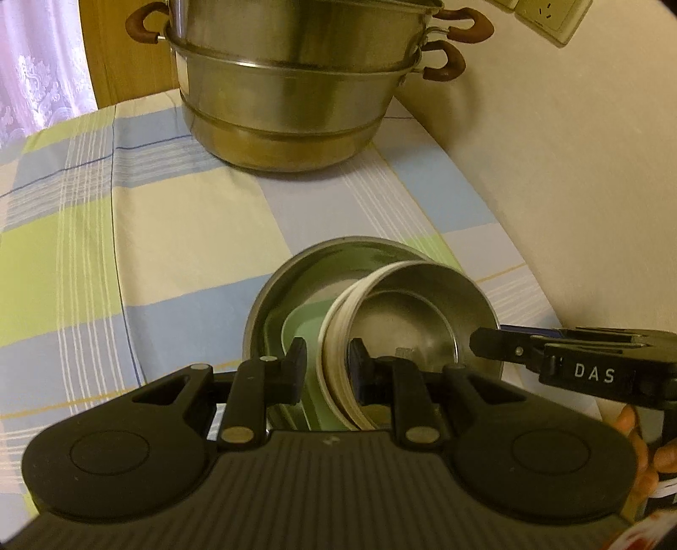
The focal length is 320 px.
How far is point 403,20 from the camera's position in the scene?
0.676ft

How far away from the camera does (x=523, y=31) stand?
0.849ft

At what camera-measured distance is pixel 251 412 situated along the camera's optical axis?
0.069 meters

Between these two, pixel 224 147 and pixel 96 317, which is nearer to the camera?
pixel 96 317

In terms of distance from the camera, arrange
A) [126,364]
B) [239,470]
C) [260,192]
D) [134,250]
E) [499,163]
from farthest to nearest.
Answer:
[499,163]
[260,192]
[134,250]
[126,364]
[239,470]

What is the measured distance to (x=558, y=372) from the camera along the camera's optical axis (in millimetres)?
113

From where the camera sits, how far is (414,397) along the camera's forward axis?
7.7 cm

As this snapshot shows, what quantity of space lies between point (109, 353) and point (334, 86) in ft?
1.006

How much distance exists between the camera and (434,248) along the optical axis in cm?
35.1

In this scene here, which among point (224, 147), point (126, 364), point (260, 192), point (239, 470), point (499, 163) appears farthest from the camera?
point (499, 163)

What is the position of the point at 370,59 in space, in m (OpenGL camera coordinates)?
(0.035, 0.185, -0.234)

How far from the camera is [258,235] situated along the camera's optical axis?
30.9cm

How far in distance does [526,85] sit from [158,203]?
467 millimetres

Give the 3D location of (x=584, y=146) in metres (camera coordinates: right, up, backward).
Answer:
(0.296, 0.142, -0.259)

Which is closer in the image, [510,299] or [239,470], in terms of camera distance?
[239,470]

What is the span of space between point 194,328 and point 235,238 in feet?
0.325

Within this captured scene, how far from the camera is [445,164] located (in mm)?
437

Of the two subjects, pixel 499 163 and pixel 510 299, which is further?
pixel 499 163

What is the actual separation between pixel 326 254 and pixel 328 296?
0.121 feet

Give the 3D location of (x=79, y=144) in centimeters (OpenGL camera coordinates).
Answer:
(-35.1, 17.4, -31.2)

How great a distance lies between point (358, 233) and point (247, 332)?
16.7 centimetres

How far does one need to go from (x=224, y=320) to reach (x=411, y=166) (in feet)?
1.036

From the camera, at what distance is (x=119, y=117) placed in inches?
13.69
